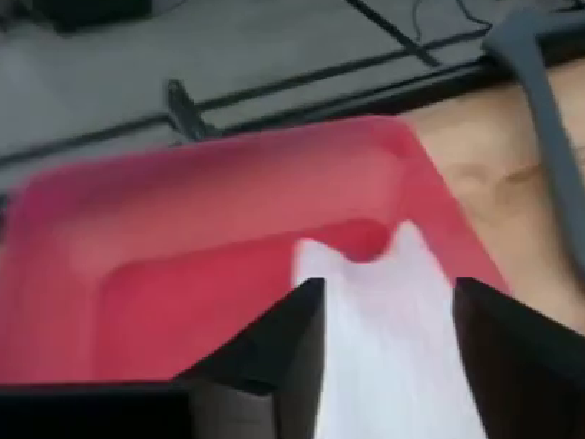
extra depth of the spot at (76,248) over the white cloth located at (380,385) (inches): 2
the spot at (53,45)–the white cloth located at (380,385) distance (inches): 116
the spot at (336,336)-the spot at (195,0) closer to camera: spot at (336,336)
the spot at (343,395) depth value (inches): 8
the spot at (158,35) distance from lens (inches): 105
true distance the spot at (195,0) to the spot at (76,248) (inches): 119
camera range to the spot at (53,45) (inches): 105
